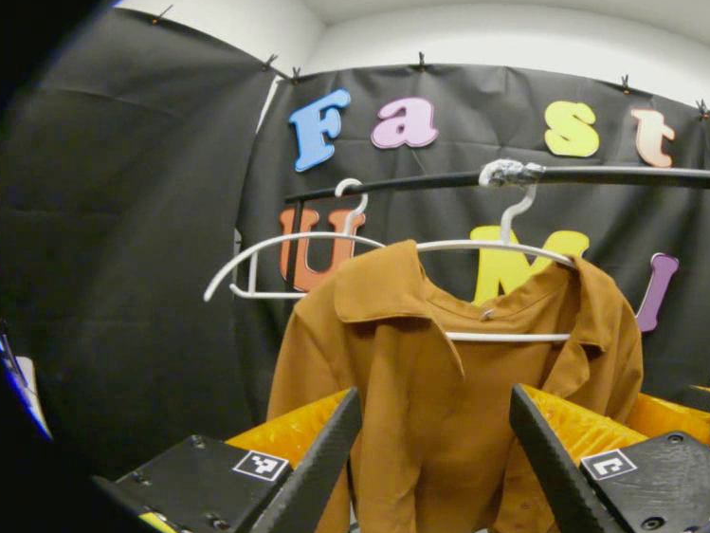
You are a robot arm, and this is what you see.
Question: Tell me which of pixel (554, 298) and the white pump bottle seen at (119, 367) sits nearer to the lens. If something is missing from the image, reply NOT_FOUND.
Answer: NOT_FOUND

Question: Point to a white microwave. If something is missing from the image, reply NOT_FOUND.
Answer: NOT_FOUND

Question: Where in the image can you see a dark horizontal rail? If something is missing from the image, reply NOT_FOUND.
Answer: (687, 179)

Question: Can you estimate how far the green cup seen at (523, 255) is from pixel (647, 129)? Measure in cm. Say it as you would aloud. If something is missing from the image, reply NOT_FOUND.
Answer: NOT_FOUND

